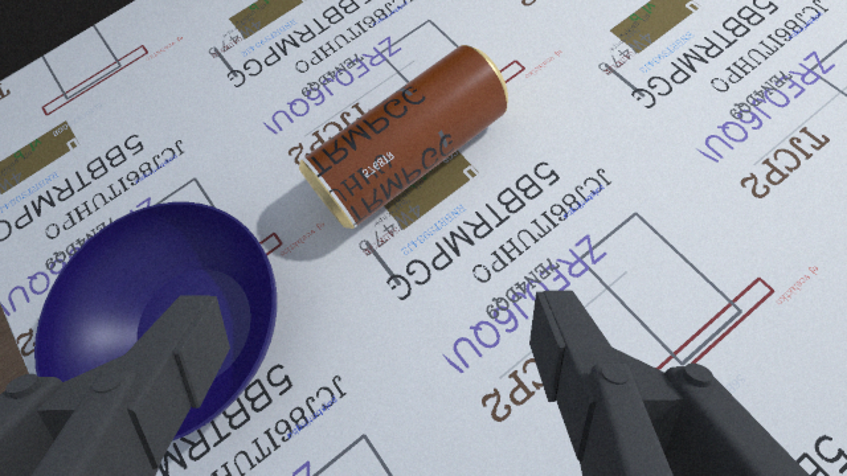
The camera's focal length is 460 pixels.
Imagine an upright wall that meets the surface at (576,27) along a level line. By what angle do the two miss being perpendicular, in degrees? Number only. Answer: 0
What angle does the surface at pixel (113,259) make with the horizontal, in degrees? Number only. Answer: 56
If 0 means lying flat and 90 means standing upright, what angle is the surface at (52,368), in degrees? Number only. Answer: 72
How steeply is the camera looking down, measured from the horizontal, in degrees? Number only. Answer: 69
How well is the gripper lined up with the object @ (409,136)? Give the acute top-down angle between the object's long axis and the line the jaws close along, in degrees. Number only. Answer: 38
